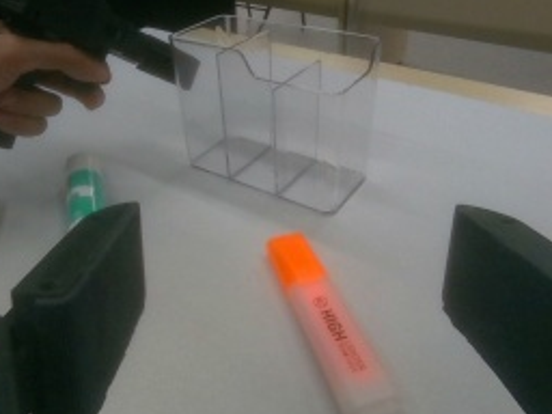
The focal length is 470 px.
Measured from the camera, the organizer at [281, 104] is 0.283 m away.
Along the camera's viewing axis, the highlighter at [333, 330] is 0.221 m out.
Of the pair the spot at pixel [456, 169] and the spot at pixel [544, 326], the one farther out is the spot at pixel [456, 169].
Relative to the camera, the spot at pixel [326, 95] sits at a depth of 0.263 m.
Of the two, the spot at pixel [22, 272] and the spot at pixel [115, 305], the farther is the spot at pixel [22, 272].
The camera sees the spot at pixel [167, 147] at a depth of 0.393 m.
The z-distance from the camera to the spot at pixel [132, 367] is 0.222 m.
